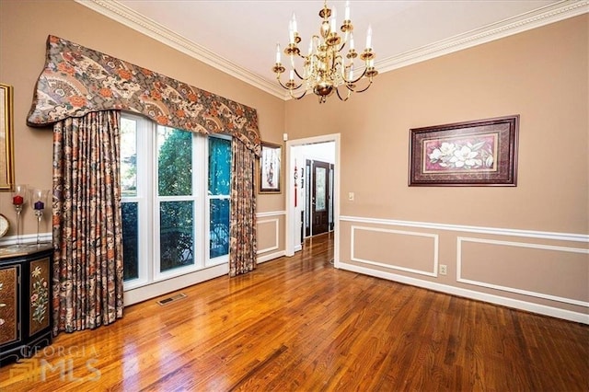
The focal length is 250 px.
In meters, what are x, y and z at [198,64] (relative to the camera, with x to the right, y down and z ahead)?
(-1.24, -1.69, 3.16)

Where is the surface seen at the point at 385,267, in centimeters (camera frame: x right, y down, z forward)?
(130, 102, 351)

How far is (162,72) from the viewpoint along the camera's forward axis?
2799mm

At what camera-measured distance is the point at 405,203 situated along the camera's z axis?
332 centimetres

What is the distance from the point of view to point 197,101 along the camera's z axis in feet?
10.0

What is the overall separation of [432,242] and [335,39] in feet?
8.72

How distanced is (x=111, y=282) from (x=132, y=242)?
51 centimetres

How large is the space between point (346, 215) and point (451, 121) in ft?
6.06

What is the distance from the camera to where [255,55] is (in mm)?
3311

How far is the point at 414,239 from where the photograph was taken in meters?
3.26

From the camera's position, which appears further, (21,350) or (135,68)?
(135,68)

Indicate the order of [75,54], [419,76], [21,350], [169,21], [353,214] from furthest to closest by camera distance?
[353,214], [419,76], [169,21], [75,54], [21,350]

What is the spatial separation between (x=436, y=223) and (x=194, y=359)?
2966 mm

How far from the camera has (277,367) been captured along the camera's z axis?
5.76ft

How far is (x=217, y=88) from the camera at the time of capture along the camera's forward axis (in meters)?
3.38

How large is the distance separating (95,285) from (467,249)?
3.92 metres

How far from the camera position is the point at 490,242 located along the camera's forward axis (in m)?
2.76

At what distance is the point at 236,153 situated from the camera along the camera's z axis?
3572 millimetres

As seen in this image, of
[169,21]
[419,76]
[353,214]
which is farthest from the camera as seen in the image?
[353,214]

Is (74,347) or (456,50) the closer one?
(74,347)

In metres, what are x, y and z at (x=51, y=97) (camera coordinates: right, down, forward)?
(-1.97, -0.81, 2.00)

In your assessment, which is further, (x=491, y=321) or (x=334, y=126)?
(x=334, y=126)

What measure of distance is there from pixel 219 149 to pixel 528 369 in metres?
3.83
